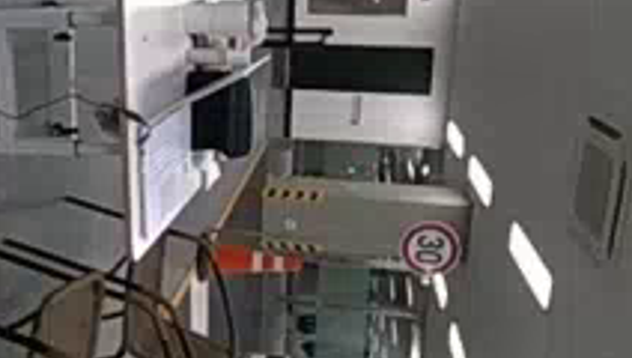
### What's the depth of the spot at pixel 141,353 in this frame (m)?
The spot at pixel 141,353 sits about 2.21 m away.

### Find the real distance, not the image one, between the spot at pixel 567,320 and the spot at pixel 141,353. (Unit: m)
Around 3.66 m.

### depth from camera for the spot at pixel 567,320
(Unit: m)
I'd say 4.96 m.

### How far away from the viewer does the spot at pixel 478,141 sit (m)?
Approximately 8.34 m.

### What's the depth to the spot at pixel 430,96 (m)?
10.62 m.

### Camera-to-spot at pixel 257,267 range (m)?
The depth is 5.15 m.

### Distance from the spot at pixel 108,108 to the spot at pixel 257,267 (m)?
Roughly 3.64 m in a straight line.

